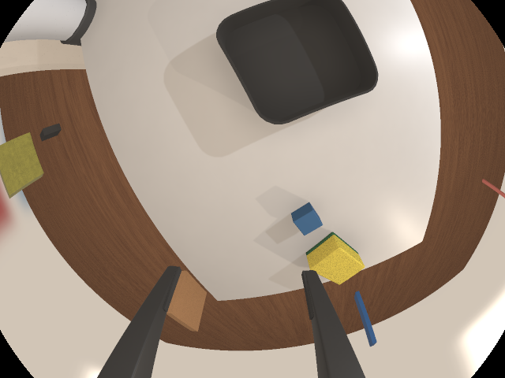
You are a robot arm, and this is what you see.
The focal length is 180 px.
sideways alignment to the sponge near column 334, row 259 = right: 12.6 centimeters
TCP correction for the tray near column 297, row 57 = right: 5.2 centimeters, up: 14.4 centimeters
the block near column 306, row 219 L/R of the jaws = right
the point at column 124, row 71 in-plane gripper correction = left: 16.3 centimeters, up: 15.3 centimeters
tip-to-point at column 426, row 127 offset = right: 26.8 centimeters, up: 9.3 centimeters, forward: 13.7 centimeters
the point at column 346, row 259 left-right offset from the gripper axis = right: 14.8 centimeters
